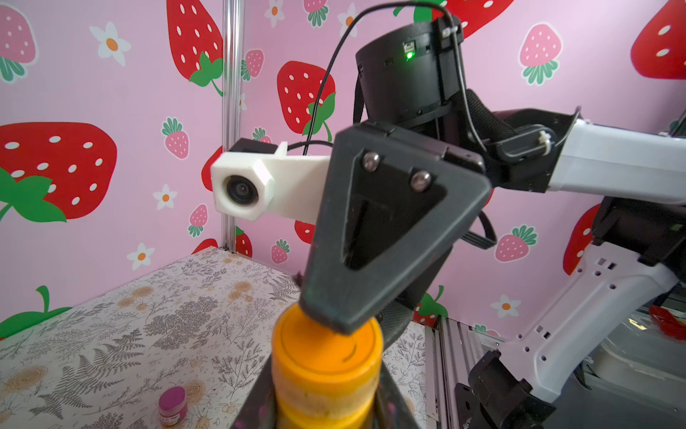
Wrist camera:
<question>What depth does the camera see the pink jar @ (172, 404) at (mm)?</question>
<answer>327 millimeters</answer>
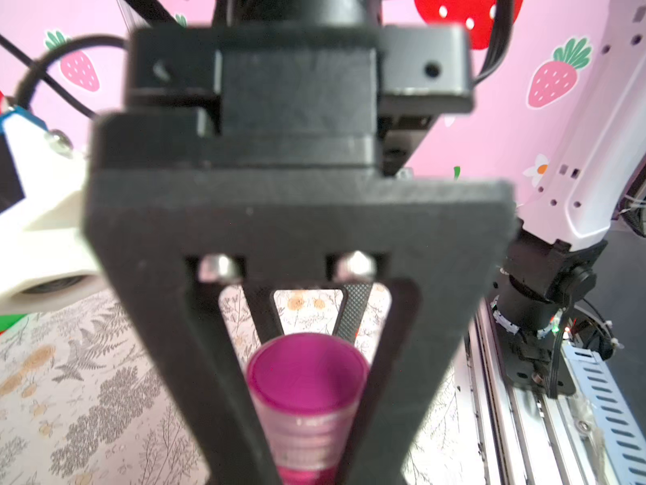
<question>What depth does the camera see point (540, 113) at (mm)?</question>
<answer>487 millimeters</answer>
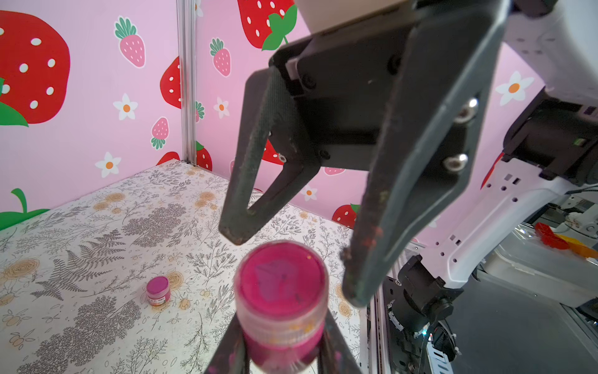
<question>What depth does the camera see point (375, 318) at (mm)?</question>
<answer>434 millimeters</answer>
